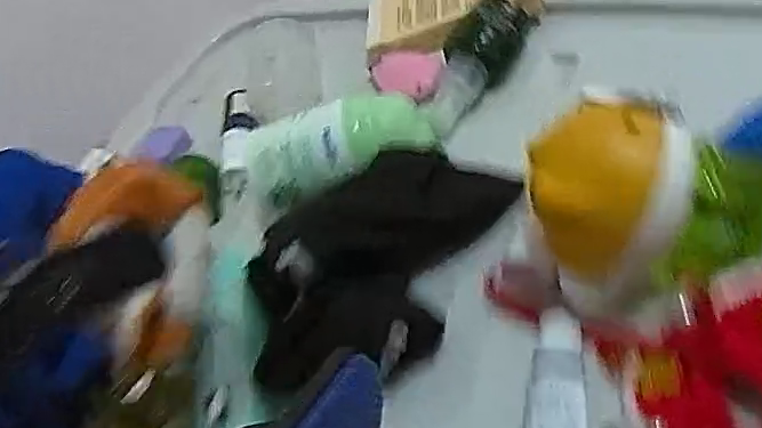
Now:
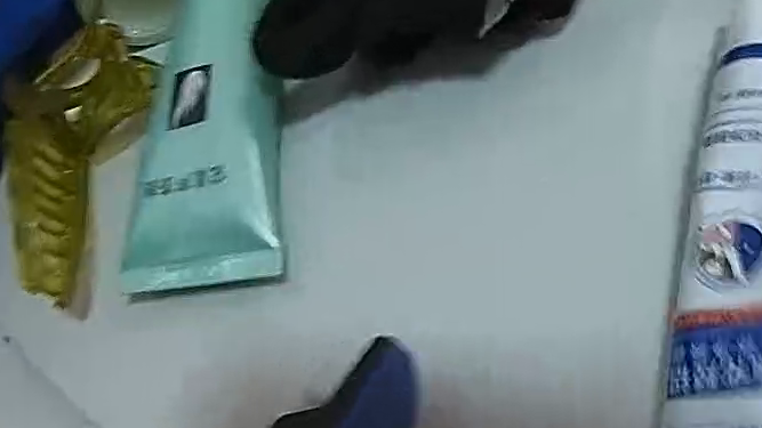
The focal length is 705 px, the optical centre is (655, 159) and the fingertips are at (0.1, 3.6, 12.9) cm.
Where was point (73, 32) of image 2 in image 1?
[131, 361]
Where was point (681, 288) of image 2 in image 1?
out of view
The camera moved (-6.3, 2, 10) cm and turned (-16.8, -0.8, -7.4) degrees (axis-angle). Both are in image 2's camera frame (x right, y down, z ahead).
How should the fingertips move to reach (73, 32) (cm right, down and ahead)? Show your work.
In image 1: (131, 361)
Lens distortion: too large to triangulate
Estimated depth ≈ 14.4 cm
Right of the camera ≈ -16.2 cm
Down from the camera ≈ -3.5 cm
Offset = (right, down, depth) - fingertips = (-16.2, -3.5, 14.4) - (0.1, 3.6, 12.9) = (-16.3, -7.1, 1.5) cm
Between the fingers? no
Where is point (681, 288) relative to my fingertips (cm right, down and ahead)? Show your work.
In image 1: out of view, so can't triangulate
Estimated depth ≈ 12.4 cm
Right of the camera = (x - centre x) × depth / focal length = (681 - 655) × 12.4 / 705 = 0.5 cm
Down from the camera = (y - centre y) × depth / focal length = (288 - 159) × 12.4 / 705 = 2.3 cm
Offset = (right, down, depth) - fingertips = (0.5, 2.3, 12.4) - (0.1, 3.6, 12.9) = (0.4, -1.3, -0.5) cm
Between the fingers? maybe
